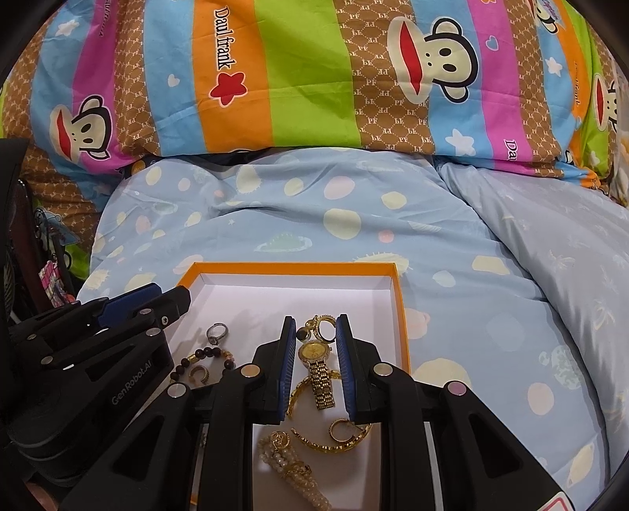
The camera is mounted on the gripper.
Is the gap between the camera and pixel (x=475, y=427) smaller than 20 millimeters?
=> no
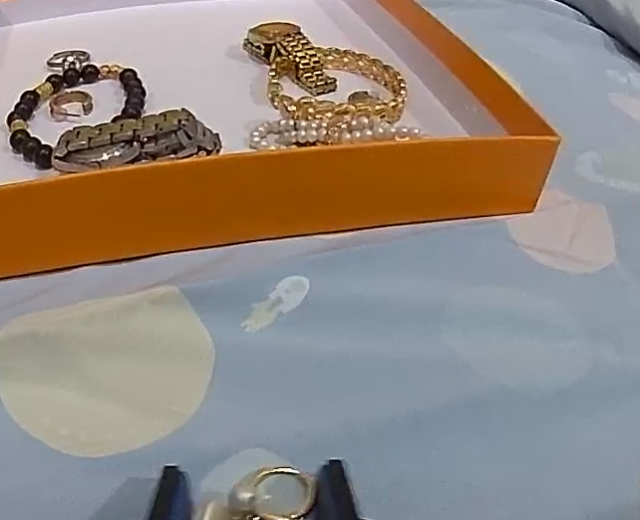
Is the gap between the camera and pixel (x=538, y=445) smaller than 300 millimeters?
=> yes
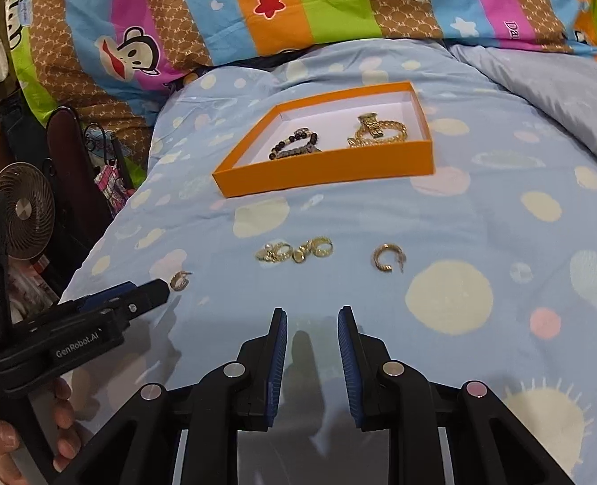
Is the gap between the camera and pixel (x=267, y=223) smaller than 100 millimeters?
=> no
